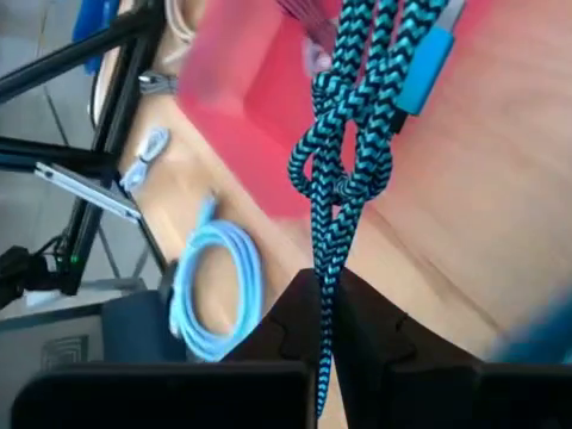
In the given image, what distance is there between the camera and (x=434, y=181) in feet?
0.78

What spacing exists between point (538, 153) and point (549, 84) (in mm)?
36

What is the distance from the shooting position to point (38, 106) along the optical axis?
12.295 ft

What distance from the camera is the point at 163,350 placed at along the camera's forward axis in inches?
39.96

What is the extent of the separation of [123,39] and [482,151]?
446 millimetres

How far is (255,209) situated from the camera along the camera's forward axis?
358mm

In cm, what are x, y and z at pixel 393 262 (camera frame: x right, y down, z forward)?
(7.2, 3.2, 25.6)

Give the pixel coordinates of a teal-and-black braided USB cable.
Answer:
(347, 143)

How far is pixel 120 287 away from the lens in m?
1.22

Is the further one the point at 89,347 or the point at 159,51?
the point at 89,347

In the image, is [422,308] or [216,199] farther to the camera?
[216,199]

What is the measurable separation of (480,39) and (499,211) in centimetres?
10.0

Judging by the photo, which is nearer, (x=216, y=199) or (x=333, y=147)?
(x=333, y=147)

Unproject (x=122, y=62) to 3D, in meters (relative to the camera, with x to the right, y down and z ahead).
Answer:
(-0.228, -0.211, 0.528)

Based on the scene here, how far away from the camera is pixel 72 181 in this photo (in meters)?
0.51

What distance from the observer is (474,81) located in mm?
223

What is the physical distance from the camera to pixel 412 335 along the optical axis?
0.07 meters

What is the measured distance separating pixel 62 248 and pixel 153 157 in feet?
1.05
